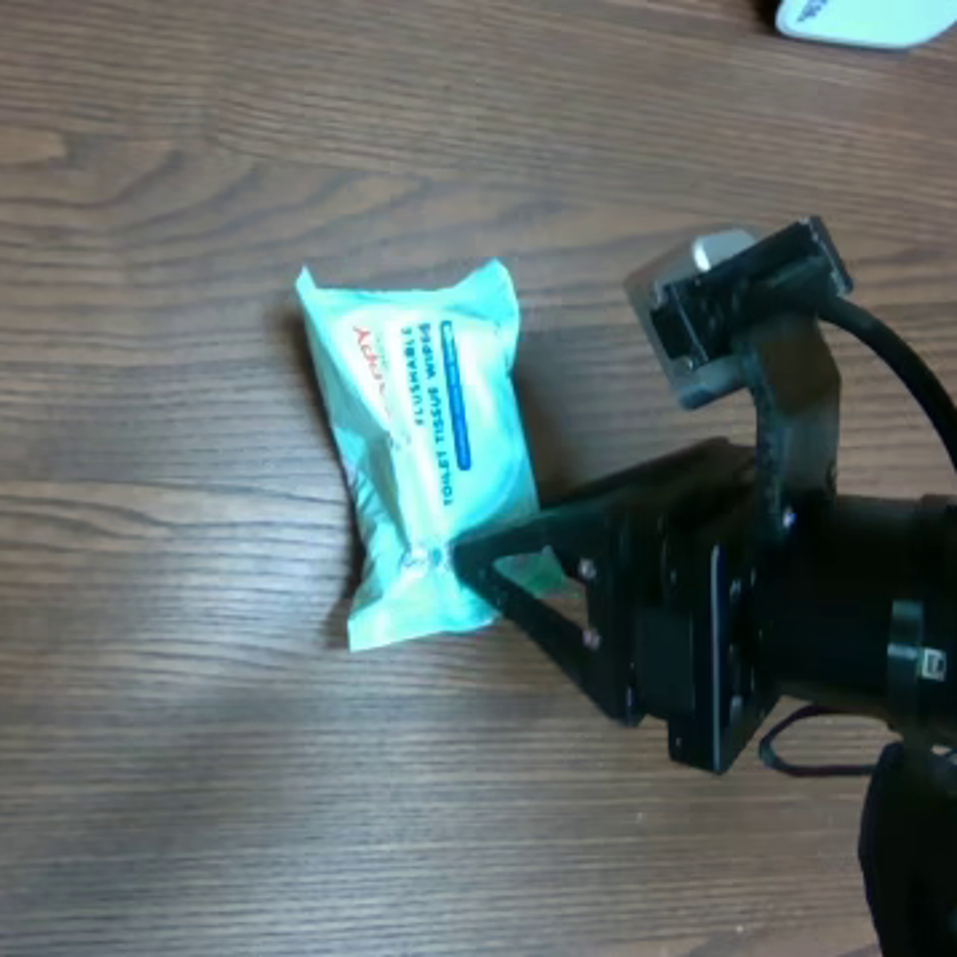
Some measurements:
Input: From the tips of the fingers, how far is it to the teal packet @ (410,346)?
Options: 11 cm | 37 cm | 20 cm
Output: 20 cm
